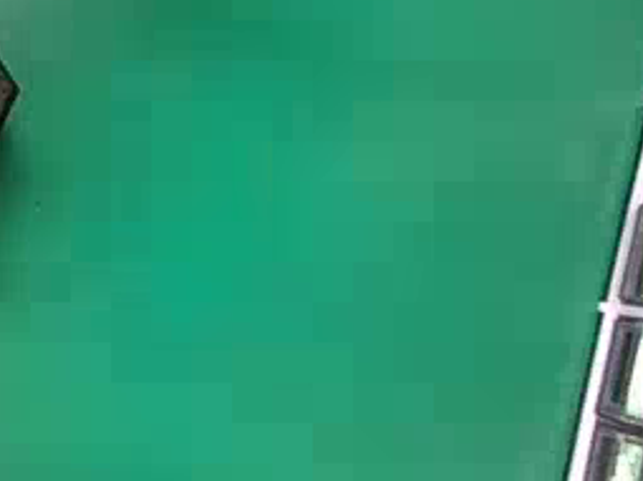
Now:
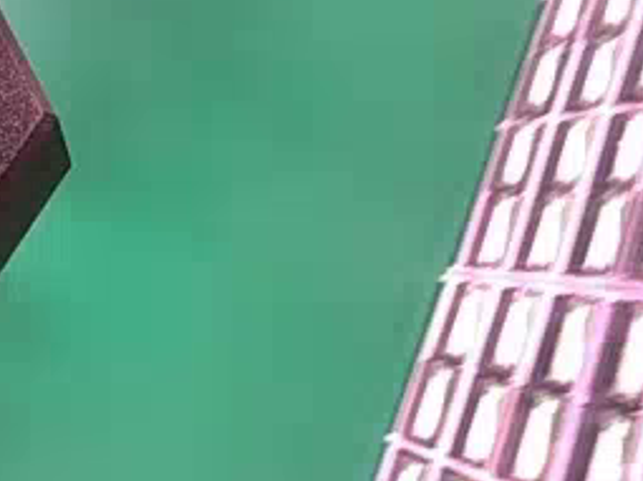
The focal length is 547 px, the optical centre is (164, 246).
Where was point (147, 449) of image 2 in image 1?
[338, 351]
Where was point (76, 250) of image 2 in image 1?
[225, 110]
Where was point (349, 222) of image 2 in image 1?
[534, 42]
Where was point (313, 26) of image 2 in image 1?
out of view
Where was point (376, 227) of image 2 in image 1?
[566, 46]
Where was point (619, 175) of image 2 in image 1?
out of view
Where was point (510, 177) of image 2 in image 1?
out of view
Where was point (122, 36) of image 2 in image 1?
out of view
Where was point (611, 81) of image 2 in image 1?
out of view
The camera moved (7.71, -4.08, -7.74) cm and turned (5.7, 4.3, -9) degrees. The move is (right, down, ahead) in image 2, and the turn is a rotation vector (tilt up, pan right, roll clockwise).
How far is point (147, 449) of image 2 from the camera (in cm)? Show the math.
Same point in image 1: (338, 351)
Lens distortion: small
Without the rotation = (338, 351) rotated by (-5.7, -4.3, 9) degrees = (275, 429)
Shift in x = 275 - 147 = 128 px
Pixels from centre = 275 - 164 = 111 px
Depth = (focal length × move right - pixels from centre × move ahead) / shift = (547 × 7.71 - 111 × (-7.74)) / 128 = (4217.37 - (-859.14)) / 128 = 5076.51 / 128 = 39.7 cm
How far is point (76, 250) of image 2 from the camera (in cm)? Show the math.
Same point in image 1: (225, 110)
Lens distortion: small
Without the rotation = (225, 110) rotated by (-5.7, -4.3, 9) degrees = (199, 175)
Shift in x = 199 - 76 = 123 px
Pixels from centre = 199 - 164 = 35 px
Depth = (focal length × move right - pixels from centre × move ahead) / shift = (547 × 7.71 - 35 × (-7.74)) / 123 = (4217.37 - (-270.9)) / 123 = 4488.27 / 123 = 36.5 cm
